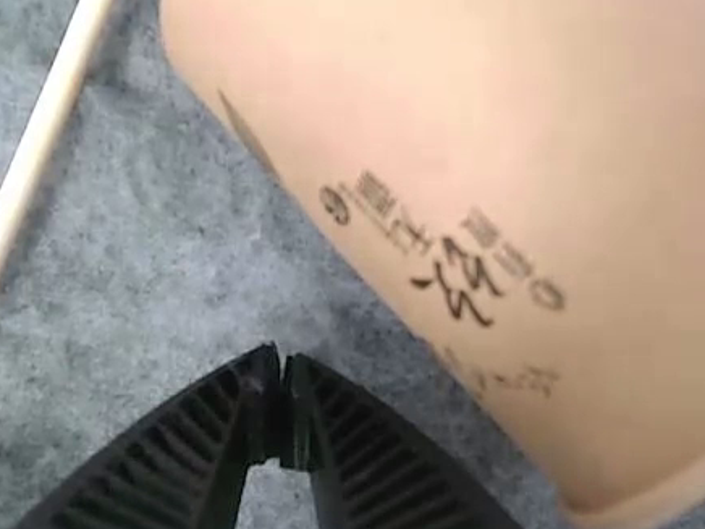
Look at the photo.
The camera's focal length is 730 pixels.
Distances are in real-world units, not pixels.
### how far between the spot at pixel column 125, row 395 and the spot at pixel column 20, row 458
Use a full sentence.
Going straight from the spot at pixel column 125, row 395 to the spot at pixel column 20, row 458 covers 0.023 m.

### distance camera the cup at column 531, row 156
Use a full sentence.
The cup at column 531, row 156 appears at a camera distance of 0.076 m.

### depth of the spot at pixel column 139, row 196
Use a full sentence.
The distance between the camera and the spot at pixel column 139, row 196 comes out to 0.137 m.

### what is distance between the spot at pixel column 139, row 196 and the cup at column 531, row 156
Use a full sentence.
A string stretched from the spot at pixel column 139, row 196 to the cup at column 531, row 156 would measure 0.085 m.

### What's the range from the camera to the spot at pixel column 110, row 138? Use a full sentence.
The camera sees the spot at pixel column 110, row 138 at a depth of 0.138 m.

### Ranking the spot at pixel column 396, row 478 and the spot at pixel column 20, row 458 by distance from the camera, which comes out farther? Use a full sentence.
Between the spot at pixel column 396, row 478 and the spot at pixel column 20, row 458, the object deeper in the scene is the spot at pixel column 20, row 458.

